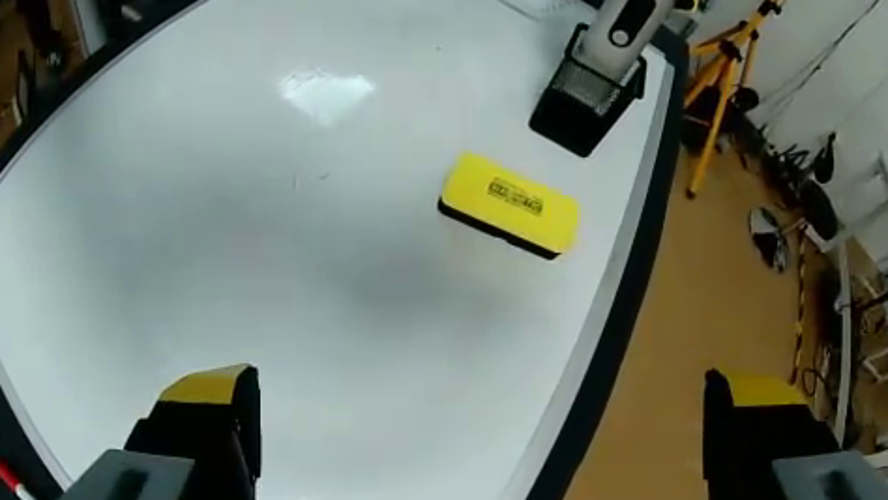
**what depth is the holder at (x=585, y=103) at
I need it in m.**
0.349 m

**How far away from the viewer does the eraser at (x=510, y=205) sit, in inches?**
12.1 in

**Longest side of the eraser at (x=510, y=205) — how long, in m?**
0.113 m

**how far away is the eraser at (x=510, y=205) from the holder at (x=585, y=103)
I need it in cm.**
12.6 cm

